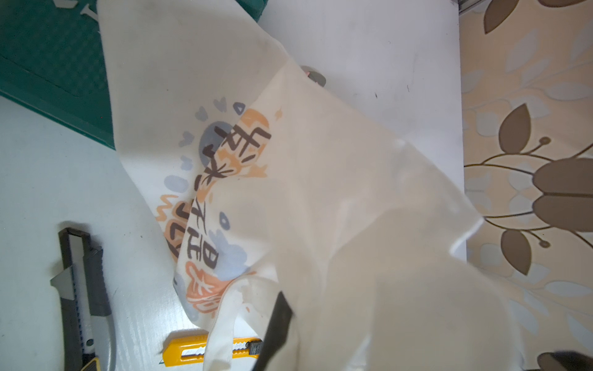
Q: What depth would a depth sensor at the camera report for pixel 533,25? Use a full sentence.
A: Pixel 533,25 sits 45.9 cm from the camera.
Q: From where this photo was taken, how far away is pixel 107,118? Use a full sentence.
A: Seen from the camera, pixel 107,118 lies at a depth of 15.4 cm.
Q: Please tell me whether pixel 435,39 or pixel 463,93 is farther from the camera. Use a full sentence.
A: Measured from the camera, the farther of pixel 435,39 and pixel 463,93 is pixel 463,93.
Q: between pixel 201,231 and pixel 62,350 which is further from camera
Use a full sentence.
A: In this photo, of pixel 201,231 and pixel 62,350, the more distant one is pixel 62,350.
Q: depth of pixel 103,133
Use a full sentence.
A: The depth at pixel 103,133 is 15.4 cm.
